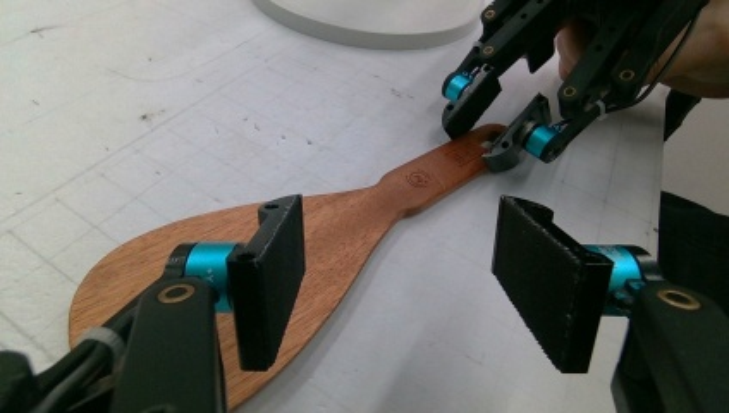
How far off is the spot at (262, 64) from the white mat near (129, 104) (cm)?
8.2 centimetres
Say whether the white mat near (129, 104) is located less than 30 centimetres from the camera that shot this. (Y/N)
Y
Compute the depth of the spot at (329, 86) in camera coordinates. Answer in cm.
23.7 centimetres
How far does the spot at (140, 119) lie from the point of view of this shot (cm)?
19.8 centimetres
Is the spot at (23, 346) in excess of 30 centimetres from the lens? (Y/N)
N
